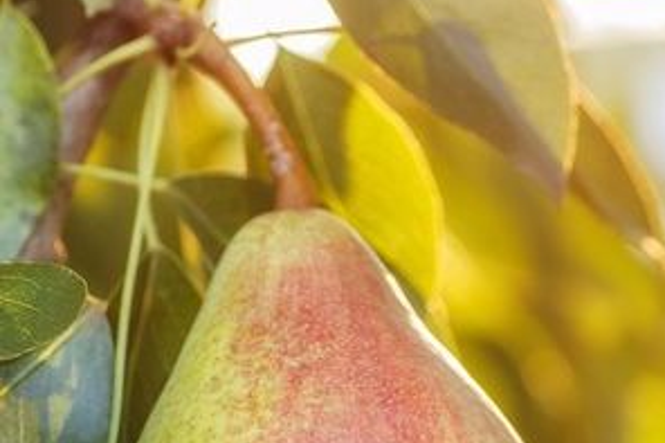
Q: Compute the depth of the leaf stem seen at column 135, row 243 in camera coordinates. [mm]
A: 514
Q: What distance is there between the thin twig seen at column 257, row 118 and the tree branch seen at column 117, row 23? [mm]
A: 36
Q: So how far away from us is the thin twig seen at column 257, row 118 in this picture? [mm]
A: 522
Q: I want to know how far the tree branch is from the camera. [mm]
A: 541
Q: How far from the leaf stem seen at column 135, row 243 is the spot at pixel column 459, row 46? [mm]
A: 76
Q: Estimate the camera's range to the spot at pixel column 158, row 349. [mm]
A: 549
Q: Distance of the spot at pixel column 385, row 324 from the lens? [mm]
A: 504
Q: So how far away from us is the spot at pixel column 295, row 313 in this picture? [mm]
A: 502
